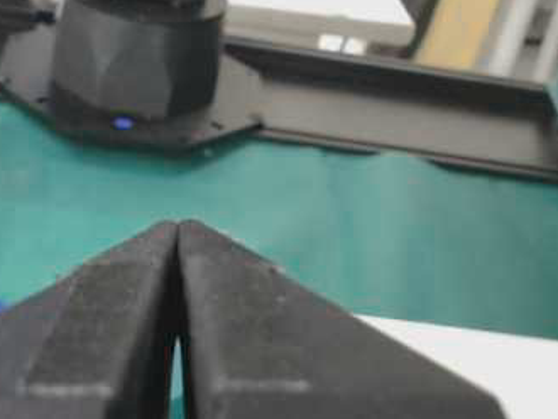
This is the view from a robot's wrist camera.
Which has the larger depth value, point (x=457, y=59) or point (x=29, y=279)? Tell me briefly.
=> Between point (x=457, y=59) and point (x=29, y=279), the more distant from the lens is point (x=457, y=59).
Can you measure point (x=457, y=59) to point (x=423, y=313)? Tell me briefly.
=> Taking depth into account, point (x=457, y=59) and point (x=423, y=313) are 1990 mm apart.
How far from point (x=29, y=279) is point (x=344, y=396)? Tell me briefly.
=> distance from point (x=344, y=396) to point (x=29, y=279) is roughly 561 mm
